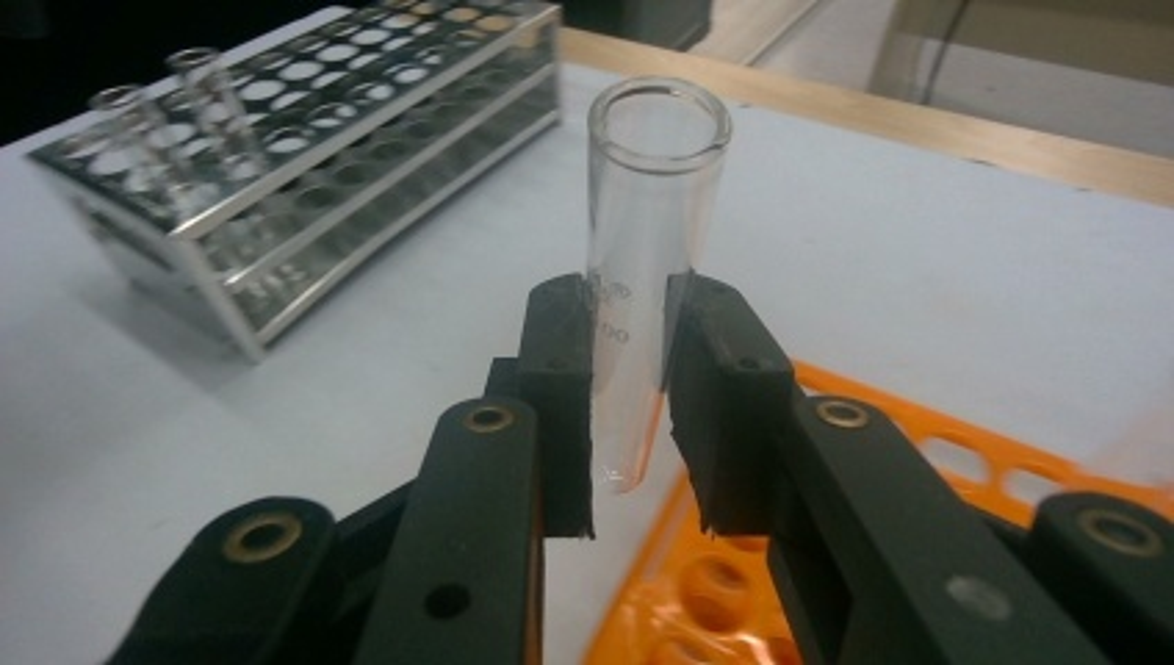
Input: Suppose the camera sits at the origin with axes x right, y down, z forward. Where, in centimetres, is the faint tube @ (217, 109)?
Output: (-13.8, -8.3, 22.4)
